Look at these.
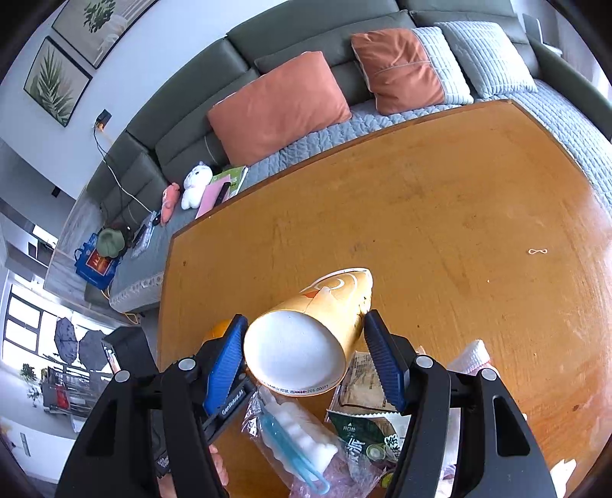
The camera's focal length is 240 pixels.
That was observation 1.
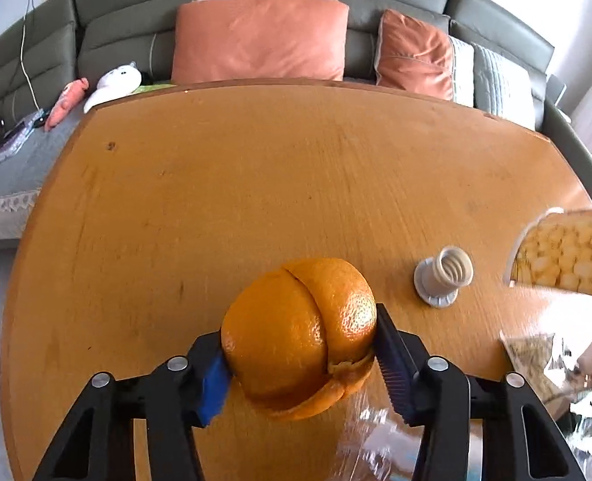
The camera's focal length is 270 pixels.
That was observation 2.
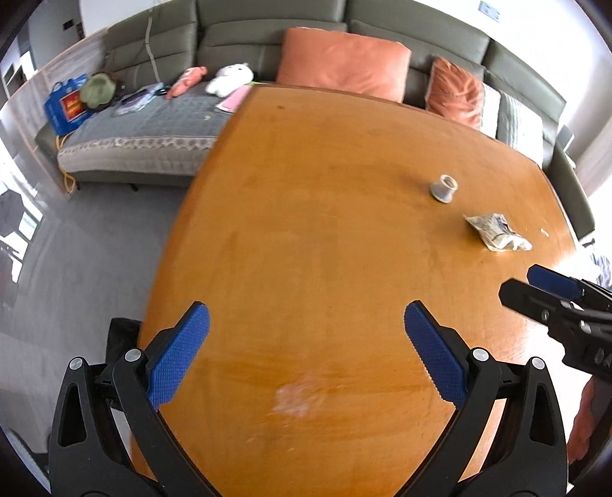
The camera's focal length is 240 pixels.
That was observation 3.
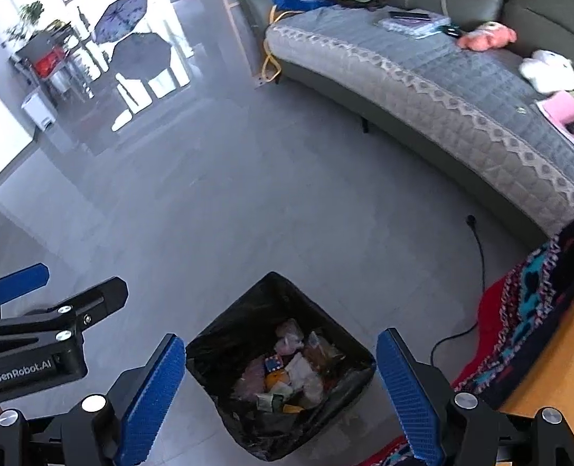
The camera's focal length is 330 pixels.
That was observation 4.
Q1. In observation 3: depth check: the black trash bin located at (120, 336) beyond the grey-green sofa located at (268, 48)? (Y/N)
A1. N

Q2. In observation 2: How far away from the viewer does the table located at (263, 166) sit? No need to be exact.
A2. Around 19 centimetres.

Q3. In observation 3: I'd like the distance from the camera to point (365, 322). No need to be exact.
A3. Point (365, 322) sits about 20 centimetres away.

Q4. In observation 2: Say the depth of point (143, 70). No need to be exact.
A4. Roughly 71 centimetres from the viewpoint.

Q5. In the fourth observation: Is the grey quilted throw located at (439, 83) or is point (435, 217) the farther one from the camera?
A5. point (435, 217)

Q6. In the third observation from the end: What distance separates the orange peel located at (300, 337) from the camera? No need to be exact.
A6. 9 centimetres or so.

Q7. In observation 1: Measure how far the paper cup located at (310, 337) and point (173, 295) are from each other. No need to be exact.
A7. Around 38 centimetres, point to point.

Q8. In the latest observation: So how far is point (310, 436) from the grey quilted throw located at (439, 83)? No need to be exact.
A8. About 94 centimetres apart.

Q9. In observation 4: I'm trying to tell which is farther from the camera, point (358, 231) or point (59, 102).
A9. Looks like point (59, 102).

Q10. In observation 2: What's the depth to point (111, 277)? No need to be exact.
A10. I'd say 14 centimetres.

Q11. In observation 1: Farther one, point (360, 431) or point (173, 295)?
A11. Point (173, 295) is farther.

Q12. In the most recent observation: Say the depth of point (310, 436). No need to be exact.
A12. Maybe 58 centimetres.

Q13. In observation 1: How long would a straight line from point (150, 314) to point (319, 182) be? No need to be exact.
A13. That's roughly 190 centimetres.

